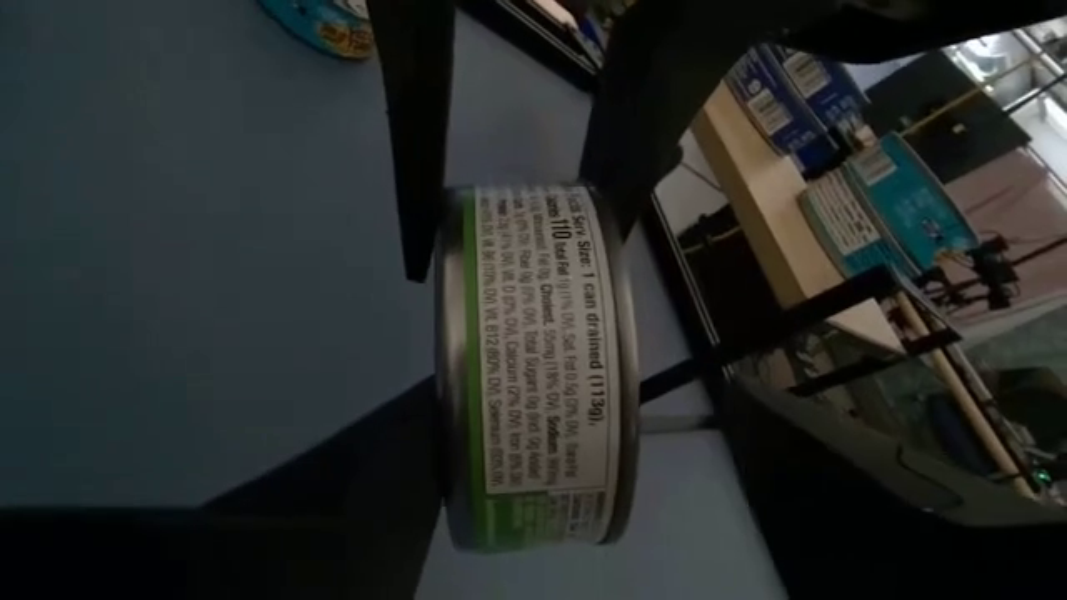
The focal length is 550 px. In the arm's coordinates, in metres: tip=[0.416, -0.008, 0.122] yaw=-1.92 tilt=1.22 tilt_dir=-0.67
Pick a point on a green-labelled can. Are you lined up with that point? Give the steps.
Green-labelled can: pixel (539, 382)
Spot straight below the gripper: (311, 556)
Offset right in the picture ≈ -0.019 m, after correcting for the viewing angle (in raw pixels, the point is right of the landing spot)
Offset up in the picture ≈ -0.009 m, after correcting for the viewing angle (in raw pixels, the point is above the landing spot)
Picture right, in the arm's axes = (cos(yaw), sin(yaw)) = (cos(-1.92), sin(-1.92)) = (-0.342, -0.940)
Picture up, in the arm's axes = (-sin(yaw), cos(yaw)) = (0.940, -0.342)
Move = offset right × picture right + offset up × picture up = -0.019 × (-0.342, -0.940) + (-0.009) × (0.940, -0.342) = (-0.002, 0.021) m
Goal = tip + move = (0.416, -0.008) + (-0.002, 0.021) = (0.414, 0.013) m
Distance to move = √((-0.002)² + 0.021²) = 0.021 m
Lined up (within 0.02 m)? 0.021 ≥ 0.02, so no
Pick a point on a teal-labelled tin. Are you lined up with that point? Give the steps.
Teal-labelled tin: pixel (909, 202)
Spot straight below the gripper: (311, 556)
Offset right in the picture ≈ 0.208 m
Offset up in the picture ≈ 0.186 m
Picture right, in the arm's axes = (cos(yaw), sin(yaw)) = (cos(-1.92), sin(-1.92)) = (-0.342, -0.940)
Picture up, in the arm's axes = (-sin(yaw), cos(yaw)) = (0.940, -0.342)
Move = offset right × picture right + offset up × picture up = 0.208 × (-0.342, -0.940) + 0.186 × (0.940, -0.342) = (0.104, -0.259) m
Goal = tip + move = (0.416, -0.008) + (0.104, -0.259) = (0.520, -0.267) m
Distance to move = √(0.104² + (-0.259)²) = 0.279 m
Lined up (within 0.02 m)? 0.279 ≥ 0.02, so no
